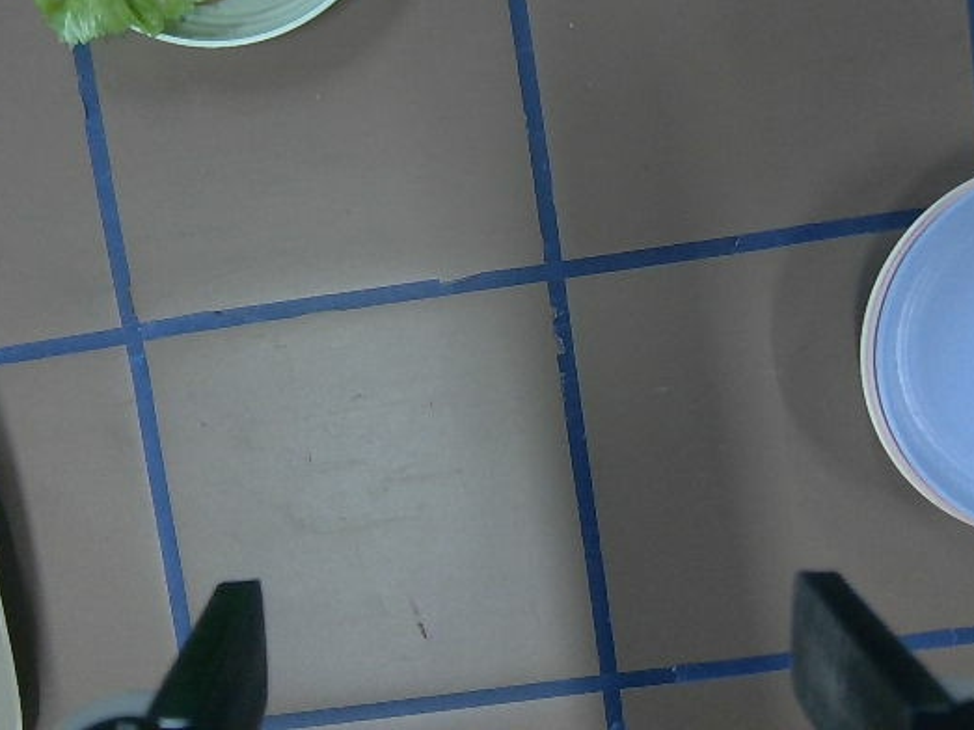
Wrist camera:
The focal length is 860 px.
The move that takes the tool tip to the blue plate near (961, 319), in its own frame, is 259 millimetres to the right, 5 millimetres up and 311 millimetres forward.
